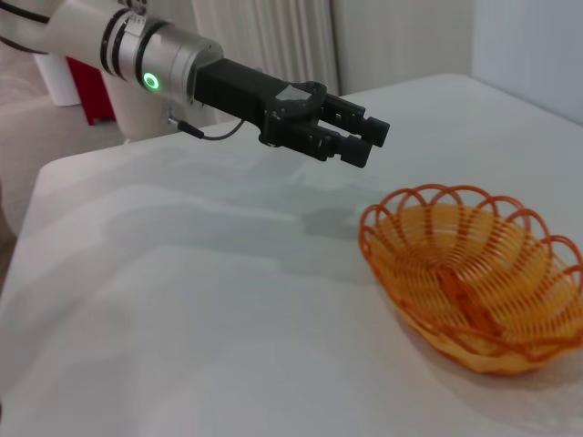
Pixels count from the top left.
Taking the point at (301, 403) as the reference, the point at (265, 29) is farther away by 1377 millimeters.
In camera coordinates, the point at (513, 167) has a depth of 536 millimeters.
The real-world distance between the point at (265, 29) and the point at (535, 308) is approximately 1509 millimeters.
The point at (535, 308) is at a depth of 355 millimeters.
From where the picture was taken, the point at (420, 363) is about 337 millimeters away.
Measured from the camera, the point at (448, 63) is 1219 millimeters away.
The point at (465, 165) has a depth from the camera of 555 millimeters.
